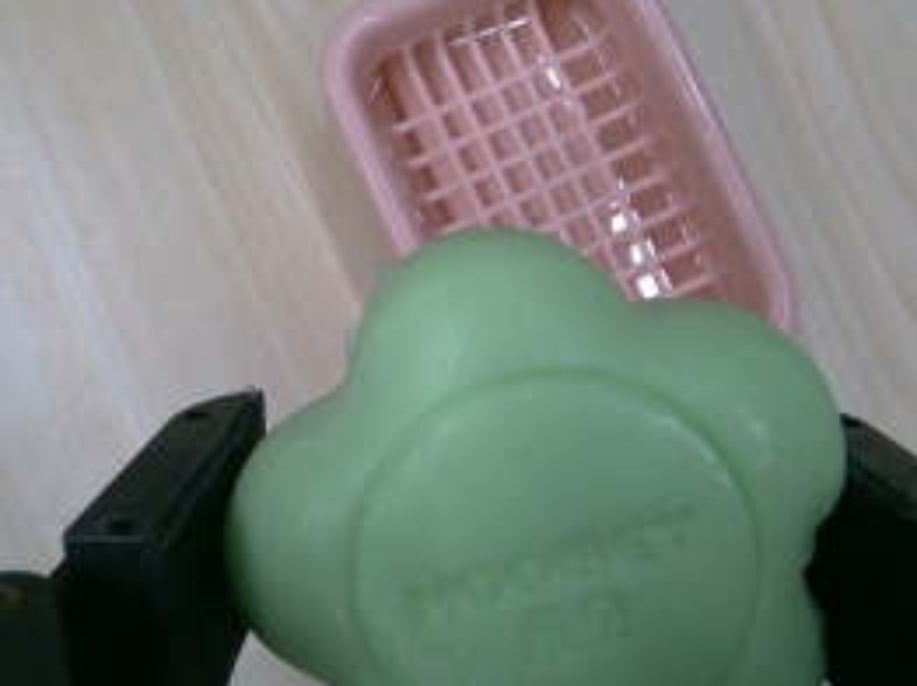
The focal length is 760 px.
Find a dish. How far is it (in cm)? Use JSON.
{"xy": [533, 124], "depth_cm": 19.6}
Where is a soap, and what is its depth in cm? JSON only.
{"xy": [537, 544], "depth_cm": 6.5}
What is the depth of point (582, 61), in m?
0.195
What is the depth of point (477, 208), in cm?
19.6
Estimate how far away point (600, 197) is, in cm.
19.7
